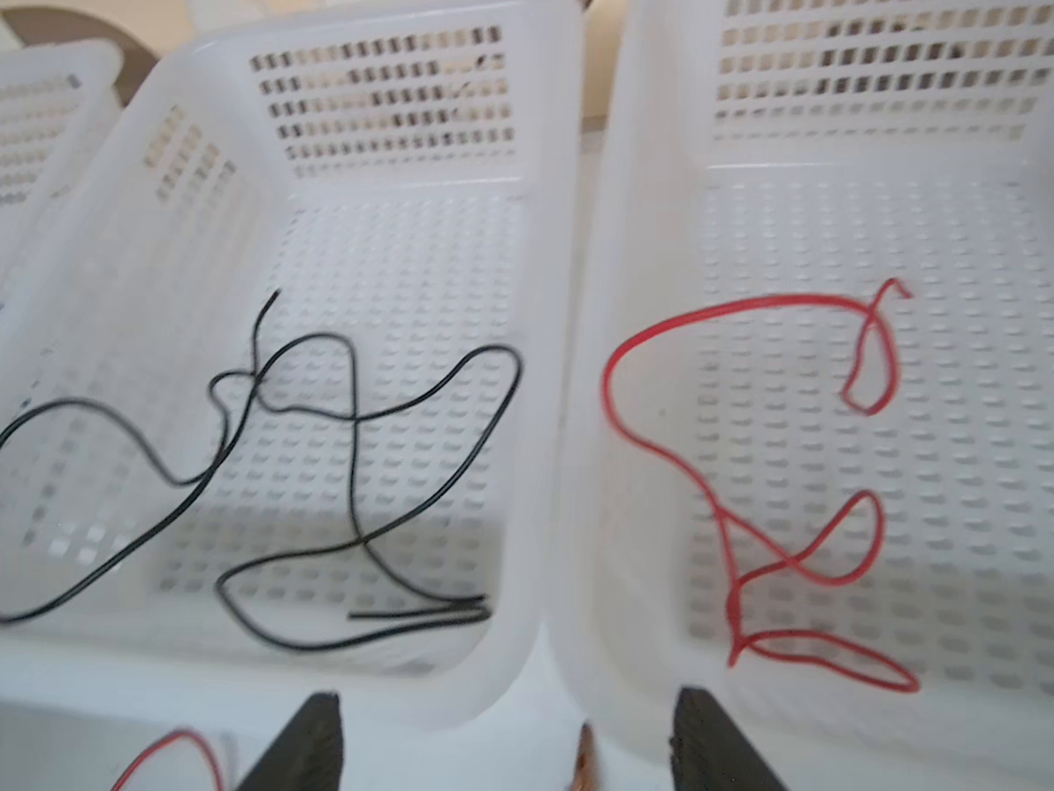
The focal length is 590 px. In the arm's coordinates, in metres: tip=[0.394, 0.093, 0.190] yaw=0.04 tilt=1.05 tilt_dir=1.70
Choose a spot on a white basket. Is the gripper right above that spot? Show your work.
White basket: pixel (340, 156)
Spot straight below the gripper: (572, 769)
Offset right in the image ≈ -0.132 m
Offset up in the image ≈ 0.342 m
Image right, in the arm's axes = (cos(yaw), sin(yaw)) = (cos(0.04), sin(0.04)) = (0.999, 0.040)
Image up, in the arm's axes = (-sin(yaw), cos(yaw)) = (-0.040, 0.999)
Move = offset right × image right + offset up × image up = -0.132 × (0.999, 0.040) + 0.342 × (-0.040, 0.999) = (-0.146, 0.336) m
New position = tip + move = (0.394, 0.093) + (-0.146, 0.336) = (0.248, 0.429) m
Length of the move = √((-0.146)² + 0.336²) = 0.366 m
Lined up (within 0.02 m)? 0.366 ≥ 0.02, so no
